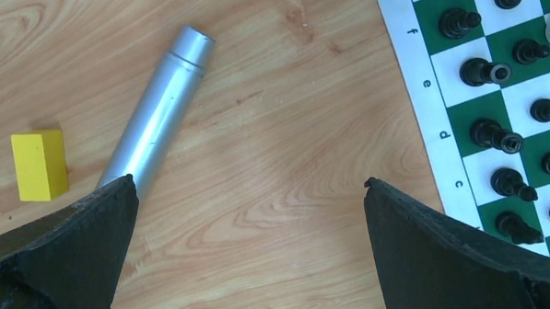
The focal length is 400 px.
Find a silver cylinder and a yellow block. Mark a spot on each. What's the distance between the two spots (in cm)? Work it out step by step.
Silver cylinder: pixel (160, 112), depth: about 26.5 cm
Yellow block: pixel (39, 165), depth: about 28.5 cm
Gap across the image: about 9.9 cm
Depth gap = 28.5 - 26.5 = 2.0 cm
Total distance = sqrt(gap across the image^2 + depth gap^2) = sqrt(9.9^2 + 2.0^2) = 10.1 cm
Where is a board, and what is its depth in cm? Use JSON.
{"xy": [409, 52], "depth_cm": 26.6}
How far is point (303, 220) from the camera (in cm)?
29.6
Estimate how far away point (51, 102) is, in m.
0.302
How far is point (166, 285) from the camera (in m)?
0.319
